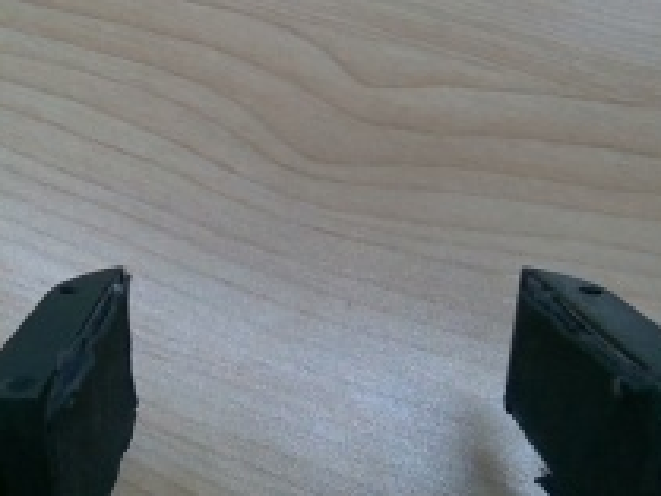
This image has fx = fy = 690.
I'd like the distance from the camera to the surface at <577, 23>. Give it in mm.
~174 mm

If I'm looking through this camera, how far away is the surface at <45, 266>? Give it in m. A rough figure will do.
~0.14 m

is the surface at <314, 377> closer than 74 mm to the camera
no

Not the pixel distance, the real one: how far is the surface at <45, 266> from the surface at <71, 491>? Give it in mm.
~83 mm

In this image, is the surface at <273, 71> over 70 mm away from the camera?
yes

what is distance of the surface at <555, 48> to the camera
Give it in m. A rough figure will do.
~0.17 m

